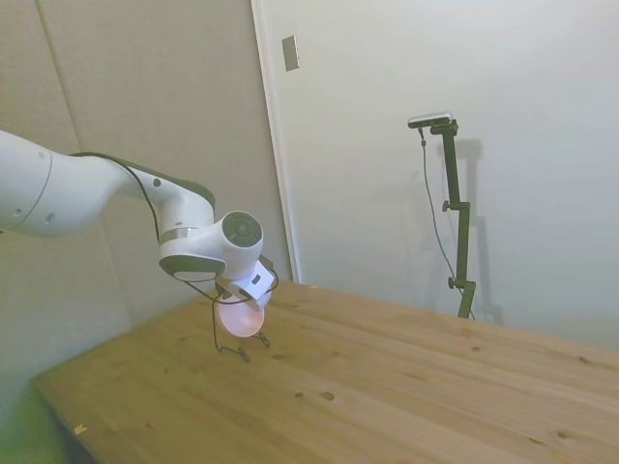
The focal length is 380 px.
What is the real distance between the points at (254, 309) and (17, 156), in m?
0.513
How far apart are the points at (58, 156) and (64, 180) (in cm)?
3.8
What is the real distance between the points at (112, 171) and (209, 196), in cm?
18.8
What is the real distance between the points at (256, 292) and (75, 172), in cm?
38.5
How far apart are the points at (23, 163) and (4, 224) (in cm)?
7.8
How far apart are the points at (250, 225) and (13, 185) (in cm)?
32.6
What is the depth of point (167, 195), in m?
0.658
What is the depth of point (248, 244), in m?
0.631
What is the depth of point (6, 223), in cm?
43.8
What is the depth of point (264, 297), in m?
0.783
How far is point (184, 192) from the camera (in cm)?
66.9
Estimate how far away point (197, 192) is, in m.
0.685
